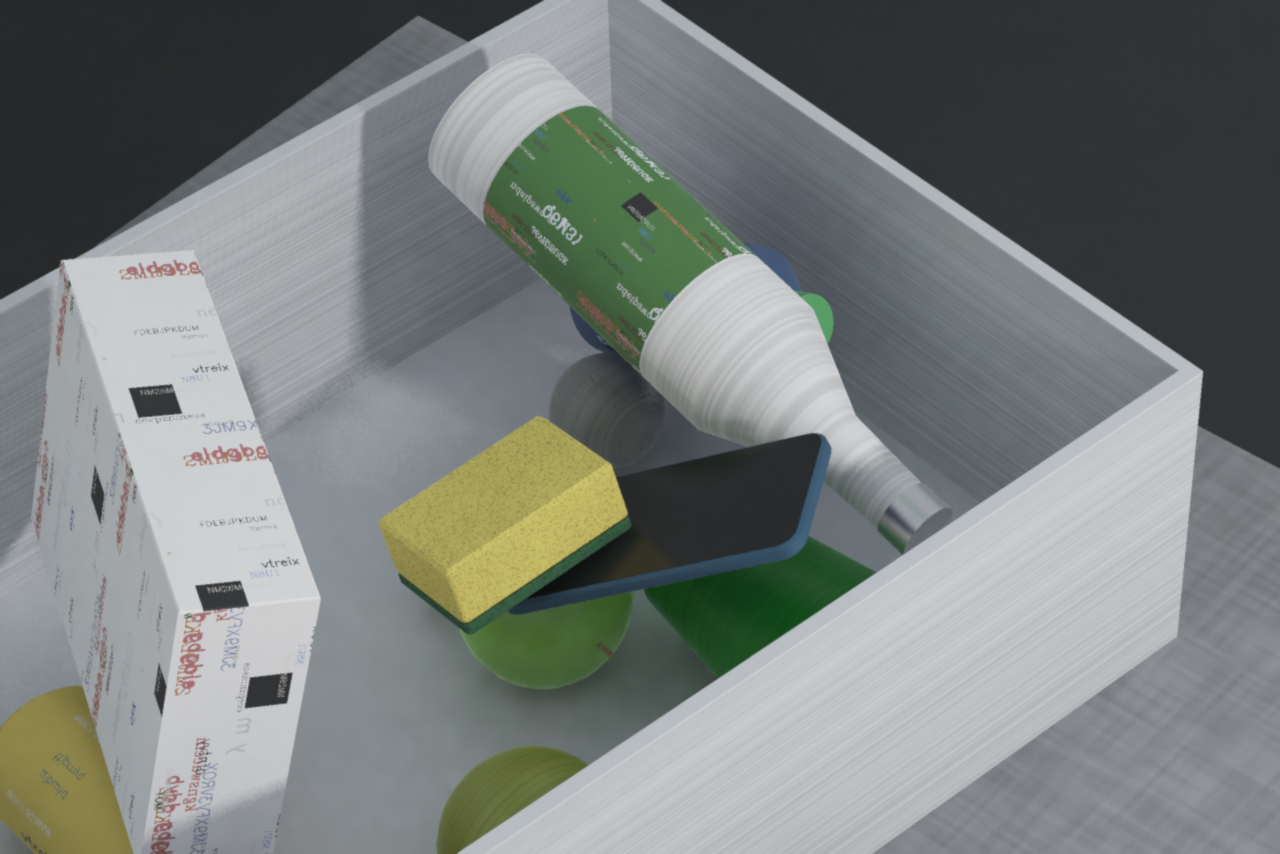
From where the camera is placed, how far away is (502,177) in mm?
1869

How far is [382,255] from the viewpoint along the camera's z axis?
1.993 meters

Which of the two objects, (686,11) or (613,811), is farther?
(686,11)

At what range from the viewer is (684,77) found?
6.518ft

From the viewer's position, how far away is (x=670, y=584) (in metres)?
1.847

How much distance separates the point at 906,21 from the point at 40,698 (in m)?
1.629

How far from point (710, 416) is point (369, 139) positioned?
0.238m

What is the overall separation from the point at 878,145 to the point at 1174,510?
1.362 meters

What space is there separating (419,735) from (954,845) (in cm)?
25.1

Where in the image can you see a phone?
[701,521]

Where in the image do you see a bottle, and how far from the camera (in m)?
[663, 281], 1.828 m

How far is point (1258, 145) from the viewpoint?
3159 mm

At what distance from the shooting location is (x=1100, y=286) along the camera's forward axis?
3.045 meters

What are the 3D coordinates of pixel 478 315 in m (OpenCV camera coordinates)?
(-0.082, -0.057, 2.070)

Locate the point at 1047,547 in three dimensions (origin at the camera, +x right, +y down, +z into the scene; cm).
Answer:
(17.8, 5.3, 177.2)

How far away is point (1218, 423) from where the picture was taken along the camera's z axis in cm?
293.5

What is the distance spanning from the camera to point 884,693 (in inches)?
68.59

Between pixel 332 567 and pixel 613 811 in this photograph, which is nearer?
pixel 613 811

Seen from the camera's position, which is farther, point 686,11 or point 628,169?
point 686,11
